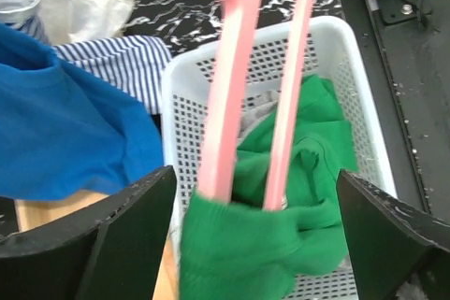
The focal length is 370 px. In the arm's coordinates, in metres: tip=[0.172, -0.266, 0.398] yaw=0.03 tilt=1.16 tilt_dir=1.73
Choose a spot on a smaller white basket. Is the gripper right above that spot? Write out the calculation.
Smaller white basket: at (326, 296)
Going straight down, the gripper lands at: (255, 178)
Error right in the picture ≈ -0.002 m
Error up in the picture ≈ -0.089 m
Picture right, in the arm's axes = (cos(yaw), sin(yaw)) = (cos(0.03), sin(0.03)) = (1.000, 0.030)
Picture up, in the arm's axes = (-sin(yaw), cos(yaw)) = (-0.030, 1.000)
Move = error right × picture right + error up × picture up = -0.002 × (1.000, 0.030) + (-0.089) × (-0.030, 1.000) = (0.001, -0.089) m
New position = tip + move = (0.172, -0.266) + (0.001, -0.089) = (0.173, -0.355) m
Length of the move = √(0.001² + (-0.089)²) = 0.089 m
Lined up (within 0.02 m)? 0.089 ≥ 0.02, so no
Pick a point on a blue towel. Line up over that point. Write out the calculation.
Blue towel: at (50, 132)
Going straight down, the gripper lands at: (255, 178)
Error right in the picture ≈ -0.331 m
Error up in the picture ≈ 0.097 m
Picture right, in the arm's axes = (cos(yaw), sin(yaw)) = (cos(0.03), sin(0.03)) = (1.000, 0.030)
Picture up, in the arm's axes = (-sin(yaw), cos(yaw)) = (-0.030, 1.000)
Move = error right × picture right + error up × picture up = -0.331 × (1.000, 0.030) + 0.097 × (-0.030, 1.000) = (-0.334, 0.087) m
New position = tip + move = (0.172, -0.266) + (-0.334, 0.087) = (-0.162, -0.179) m
Length of the move = √((-0.334)² + 0.087²) = 0.345 m
Lined up to begin with (within 0.02 m)? 0.345 ≥ 0.02, so no
